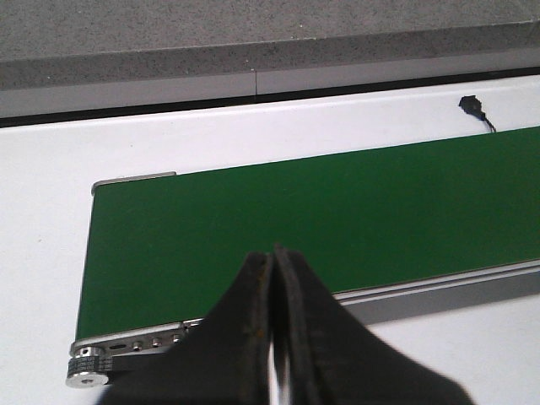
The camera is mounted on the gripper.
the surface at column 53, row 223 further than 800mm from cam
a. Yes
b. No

b

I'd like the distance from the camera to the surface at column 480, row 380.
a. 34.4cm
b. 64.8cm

a

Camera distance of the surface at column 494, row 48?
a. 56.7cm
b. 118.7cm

a

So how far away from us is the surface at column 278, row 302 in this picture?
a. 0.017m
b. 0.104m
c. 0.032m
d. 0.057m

b

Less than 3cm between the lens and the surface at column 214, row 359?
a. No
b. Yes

a

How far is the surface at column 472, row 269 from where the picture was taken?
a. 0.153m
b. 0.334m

b

